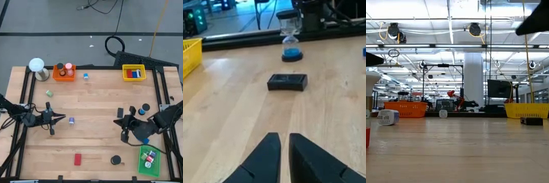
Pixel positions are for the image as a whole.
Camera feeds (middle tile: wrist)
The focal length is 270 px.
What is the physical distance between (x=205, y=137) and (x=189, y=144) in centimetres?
2.2

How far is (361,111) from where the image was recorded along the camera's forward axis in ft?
1.180

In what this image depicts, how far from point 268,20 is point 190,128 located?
84.5 cm

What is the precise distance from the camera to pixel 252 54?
0.646 meters

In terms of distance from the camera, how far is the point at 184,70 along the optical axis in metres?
0.574

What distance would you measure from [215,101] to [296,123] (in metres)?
0.162

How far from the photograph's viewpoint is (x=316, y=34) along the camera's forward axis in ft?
2.199

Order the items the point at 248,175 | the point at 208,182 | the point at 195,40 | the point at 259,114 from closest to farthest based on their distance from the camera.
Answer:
1. the point at 248,175
2. the point at 208,182
3. the point at 259,114
4. the point at 195,40

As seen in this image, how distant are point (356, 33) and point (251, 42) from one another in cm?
26.1

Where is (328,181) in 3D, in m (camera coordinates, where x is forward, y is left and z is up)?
(0.068, -0.013, -0.022)

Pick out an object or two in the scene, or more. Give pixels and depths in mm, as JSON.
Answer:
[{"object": "black block", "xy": [286, 81], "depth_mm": 444}]

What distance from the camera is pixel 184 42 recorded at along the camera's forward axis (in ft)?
2.115

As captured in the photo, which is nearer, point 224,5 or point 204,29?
point 204,29

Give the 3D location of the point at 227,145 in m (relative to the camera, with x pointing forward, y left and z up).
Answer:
(0.334, 0.059, -0.067)

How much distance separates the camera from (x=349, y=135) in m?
0.316

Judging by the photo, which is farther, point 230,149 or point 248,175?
point 230,149

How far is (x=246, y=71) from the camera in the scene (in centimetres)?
55.0

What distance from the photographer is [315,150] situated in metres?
0.088
